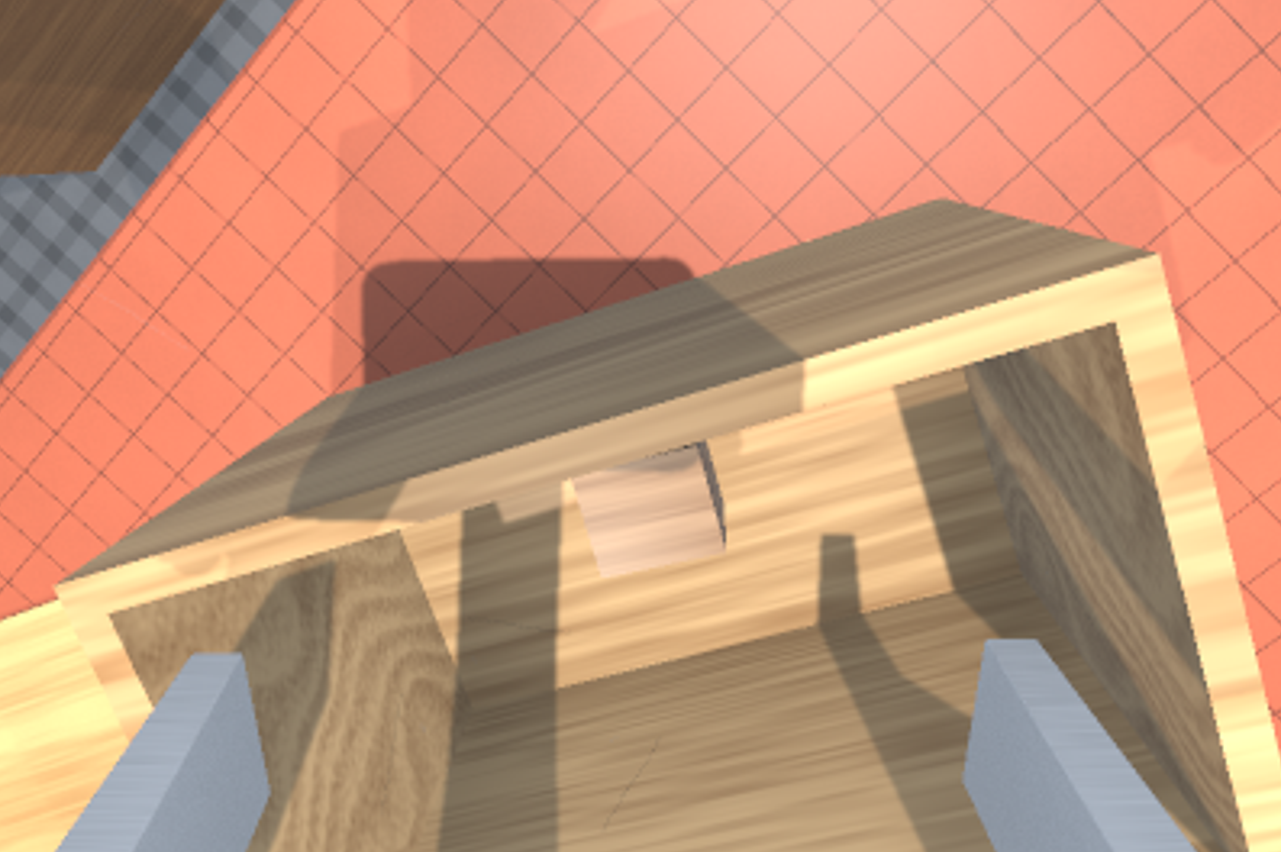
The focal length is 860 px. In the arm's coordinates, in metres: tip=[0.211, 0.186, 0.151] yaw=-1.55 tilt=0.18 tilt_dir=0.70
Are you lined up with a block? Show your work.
Block: pixel (653, 511)
Going straight down, the gripper lands at: (645, 521)
Error right in the picture ≈ 0.001 m
Error up in the picture ≈ 0.002 m
Picture right, in the arm's axes = (cos(yaw), sin(yaw)) = (cos(-1.55), sin(-1.55)) = (0.021, -1.000)
Picture up, in the arm's axes = (-sin(yaw), cos(yaw)) = (1.000, 0.021)
Move = error right × picture right + error up × picture up = 0.001 × (0.021, -1.000) + 0.002 × (1.000, 0.021) = (0.002, -0.001) m
Goal = tip + move = (0.211, 0.186) + (0.002, -0.001) = (0.213, 0.185) m
Distance to move = √(0.002² + (-0.001)²) = 0.002 m
Lined up (within 0.02 m)? 0.002 < 0.02, so yes
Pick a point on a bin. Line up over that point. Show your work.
Bin: pixel (753, 669)
Going straight down, the gripper lands at: (645, 521)
Error right in the picture ≈ 0.020 m
Error up in the picture ≈ -0.034 m
Picture right, in the arm's axes = (cos(yaw), sin(yaw)) = (cos(-1.55), sin(-1.55)) = (0.021, -1.000)
Picture up, in the arm's axes = (-sin(yaw), cos(yaw)) = (1.000, 0.021)
Move = error right × picture right + error up × picture up = 0.020 × (0.021, -1.000) + (-0.034) × (1.000, 0.021) = (-0.034, -0.021) m
Goal = tip + move = (0.211, 0.186) + (-0.034, -0.021) = (0.177, 0.165) m
Distance to move = √((-0.034)² + (-0.021)²) = 0.040 m
Lined up before moving (within 0.02 m)? 0.040 ≥ 0.02, so no
